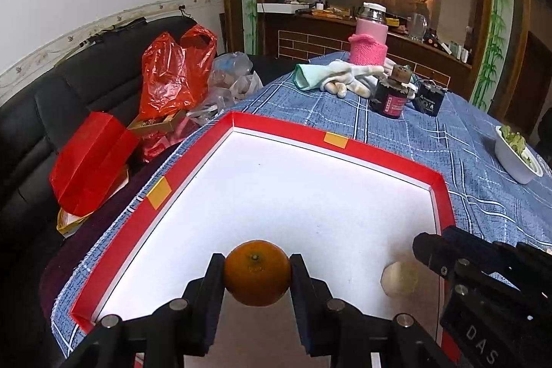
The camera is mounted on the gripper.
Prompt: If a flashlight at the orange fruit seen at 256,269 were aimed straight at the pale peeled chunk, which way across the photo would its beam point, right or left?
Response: right

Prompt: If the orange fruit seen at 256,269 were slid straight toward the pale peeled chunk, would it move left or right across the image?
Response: right

